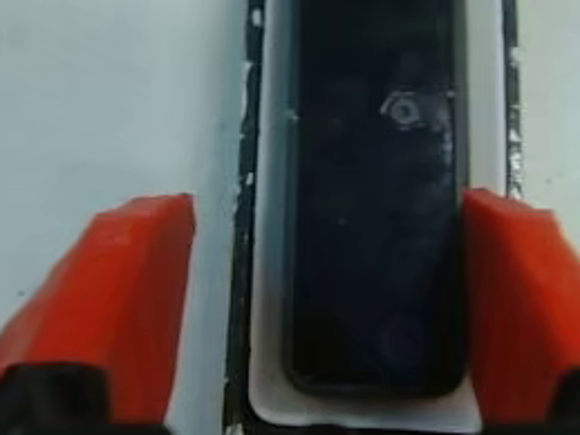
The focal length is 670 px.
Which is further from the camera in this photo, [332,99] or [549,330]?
[332,99]

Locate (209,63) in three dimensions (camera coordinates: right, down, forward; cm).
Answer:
(-1.7, -3.3, 14.7)

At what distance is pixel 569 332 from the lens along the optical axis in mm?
77

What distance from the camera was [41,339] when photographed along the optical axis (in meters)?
0.08

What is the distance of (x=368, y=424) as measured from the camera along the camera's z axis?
0.349 feet

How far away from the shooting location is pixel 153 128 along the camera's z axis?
145 millimetres

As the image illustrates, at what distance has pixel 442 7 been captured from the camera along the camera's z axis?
0.12 m

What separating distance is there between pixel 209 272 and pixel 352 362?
0.140 ft

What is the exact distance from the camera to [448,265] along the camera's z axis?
109 mm

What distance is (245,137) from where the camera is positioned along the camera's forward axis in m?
0.12

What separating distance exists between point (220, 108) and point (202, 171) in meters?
0.01

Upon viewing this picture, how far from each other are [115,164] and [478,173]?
0.07 meters

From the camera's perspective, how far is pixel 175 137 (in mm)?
144

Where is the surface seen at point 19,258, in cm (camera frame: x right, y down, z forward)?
(-5.6, 0.9, 14.0)

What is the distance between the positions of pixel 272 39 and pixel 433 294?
0.182 feet

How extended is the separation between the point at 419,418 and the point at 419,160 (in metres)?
0.04

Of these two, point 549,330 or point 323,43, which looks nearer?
point 549,330

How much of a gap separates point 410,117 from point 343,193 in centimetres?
1.8

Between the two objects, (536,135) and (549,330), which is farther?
(536,135)

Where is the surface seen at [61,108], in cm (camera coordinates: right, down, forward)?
(-4.9, -2.3, 14.7)

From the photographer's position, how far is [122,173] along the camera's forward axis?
143 millimetres
